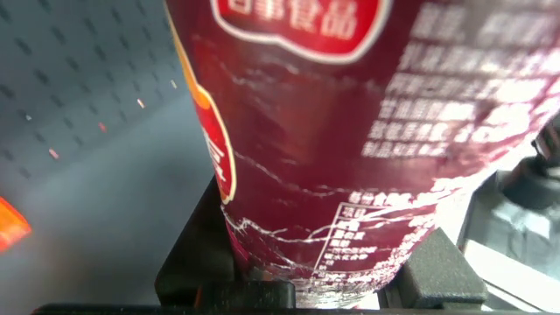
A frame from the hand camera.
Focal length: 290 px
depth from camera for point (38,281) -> 217 millimeters.
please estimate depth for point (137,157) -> 293 millimeters.
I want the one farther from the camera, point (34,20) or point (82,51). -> Point (82,51).
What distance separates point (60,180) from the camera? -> 258 millimeters.
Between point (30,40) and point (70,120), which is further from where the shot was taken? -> Point (70,120).
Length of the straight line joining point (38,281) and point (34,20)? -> 189 millimeters.
